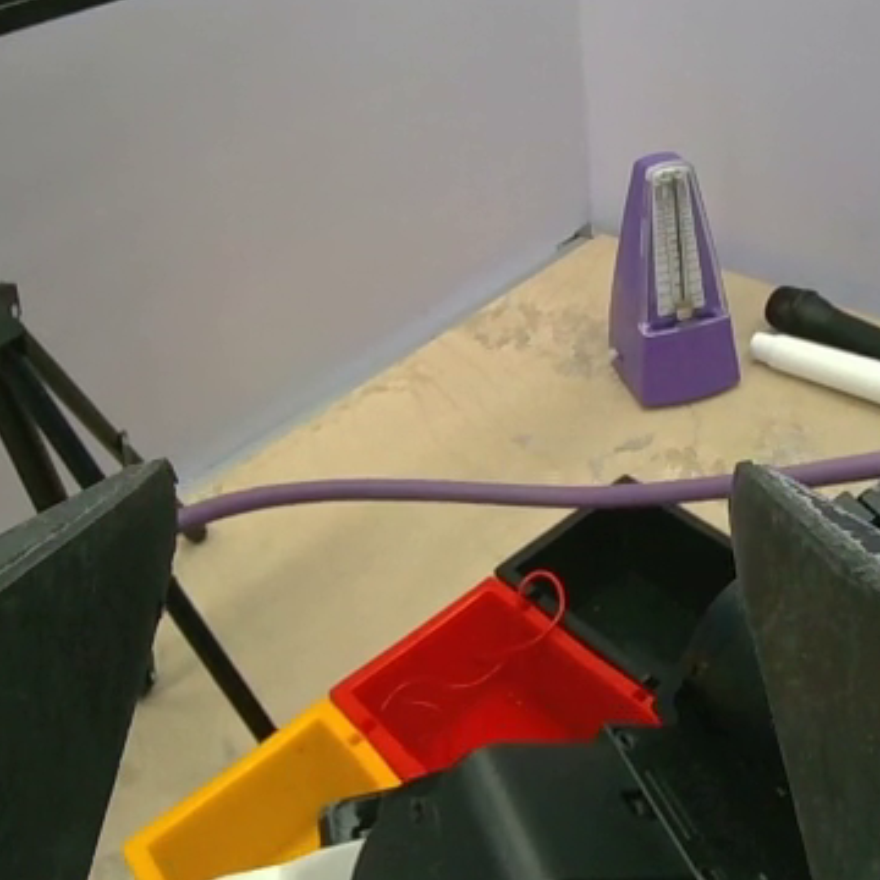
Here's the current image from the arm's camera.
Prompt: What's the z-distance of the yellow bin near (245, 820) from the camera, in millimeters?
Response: 491 millimeters.

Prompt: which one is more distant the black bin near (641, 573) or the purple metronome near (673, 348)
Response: It would be the purple metronome.

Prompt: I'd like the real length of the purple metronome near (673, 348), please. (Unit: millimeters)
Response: 206 millimeters end to end.

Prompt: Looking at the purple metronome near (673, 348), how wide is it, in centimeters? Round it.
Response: I'd say 9 centimeters.

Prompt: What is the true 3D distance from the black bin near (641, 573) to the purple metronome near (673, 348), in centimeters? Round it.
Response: roughly 21 centimeters

